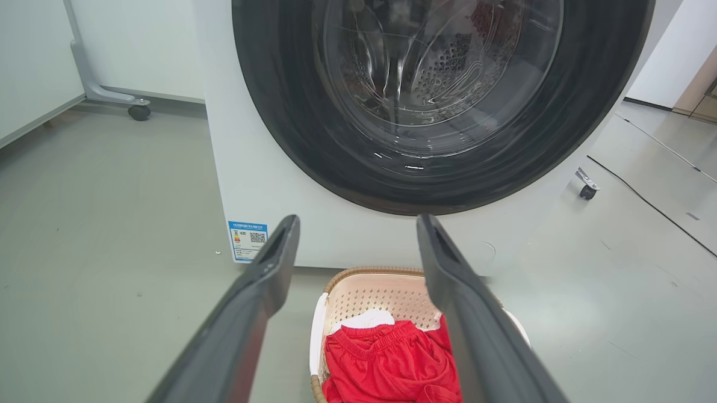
Which of pixel column 670, row 130 and pixel column 379, row 40 is at the front, depth-wise? Tell me briefly.
Pixel column 379, row 40, I think.
how far behind pixel column 428, row 206, depth-wise, is pixel column 106, row 9? Answer in inches. Round it. Tell me briefly.
Roughly 18 inches farther from the camera.
Need the closer of pixel column 561, row 252 and pixel column 73, row 378 to the camera. Tell me briefly.
Pixel column 73, row 378 sits closer.
how far away is pixel column 625, row 325 from the camera in this shot
Answer in inches. Round it. Tell me briefly.
Pixel column 625, row 325 sits about 28 inches away.
In the actual world, pixel column 561, row 252 is how far from pixel column 73, row 378? Answer in inches. Round it. Tell me briefly.
Roughly 47 inches.
